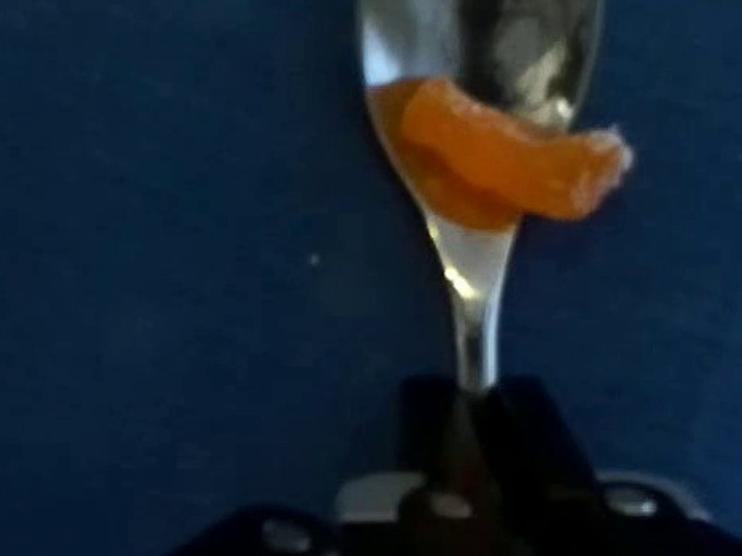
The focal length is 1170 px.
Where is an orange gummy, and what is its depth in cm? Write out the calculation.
Pixel: (548, 172)
Opposite edges: (399, 118), (615, 186)
Span in pixels = sqrt((615 - 399)^2 + (186 - 118)^2) = 226 px
True span: about 3.2 cm
Depth = focal length * true span / span in pixels = 1170 * 3.2 / 226 = 16.6 cm
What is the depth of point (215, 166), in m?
0.17
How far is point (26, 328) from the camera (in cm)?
17.6
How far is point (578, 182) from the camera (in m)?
0.16
